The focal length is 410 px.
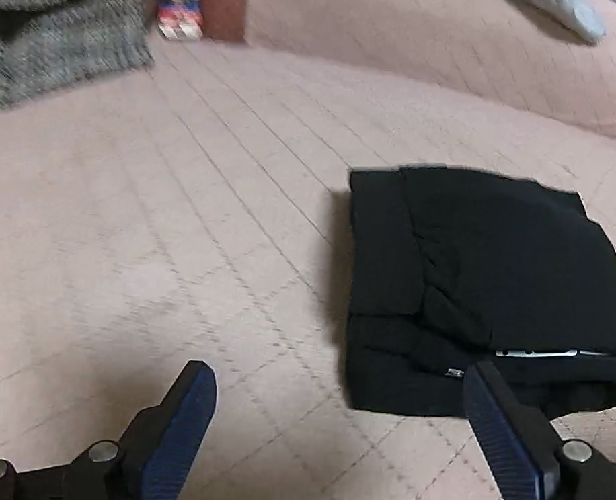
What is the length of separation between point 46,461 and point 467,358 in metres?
0.222

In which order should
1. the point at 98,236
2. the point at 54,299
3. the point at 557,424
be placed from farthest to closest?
the point at 98,236 → the point at 54,299 → the point at 557,424

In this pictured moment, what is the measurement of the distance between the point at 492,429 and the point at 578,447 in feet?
0.075

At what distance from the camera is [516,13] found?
0.462 metres

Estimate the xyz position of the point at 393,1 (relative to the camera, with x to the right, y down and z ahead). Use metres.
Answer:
(0.110, -0.343, 0.487)

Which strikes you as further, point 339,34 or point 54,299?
point 339,34

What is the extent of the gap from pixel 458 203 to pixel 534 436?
0.199 meters

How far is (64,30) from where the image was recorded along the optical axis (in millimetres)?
409

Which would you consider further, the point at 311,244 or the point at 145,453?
the point at 311,244

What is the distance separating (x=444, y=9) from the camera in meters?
0.480

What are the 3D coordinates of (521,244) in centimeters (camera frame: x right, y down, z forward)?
(12.9, -0.3, 22.9)

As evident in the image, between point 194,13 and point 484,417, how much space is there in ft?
2.105

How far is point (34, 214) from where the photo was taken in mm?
269

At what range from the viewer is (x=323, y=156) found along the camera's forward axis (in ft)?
1.160

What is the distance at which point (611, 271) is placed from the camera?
0.725 feet

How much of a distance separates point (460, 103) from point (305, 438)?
454 mm

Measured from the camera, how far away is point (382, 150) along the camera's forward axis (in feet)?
1.219

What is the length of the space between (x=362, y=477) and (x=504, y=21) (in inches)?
22.77

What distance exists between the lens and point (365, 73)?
51.4 cm

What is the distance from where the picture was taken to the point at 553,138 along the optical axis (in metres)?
0.461

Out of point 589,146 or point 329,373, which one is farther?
point 589,146

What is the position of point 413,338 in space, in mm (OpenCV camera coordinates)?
(53, 45, 200)

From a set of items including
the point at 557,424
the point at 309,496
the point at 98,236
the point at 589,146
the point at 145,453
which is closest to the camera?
the point at 145,453
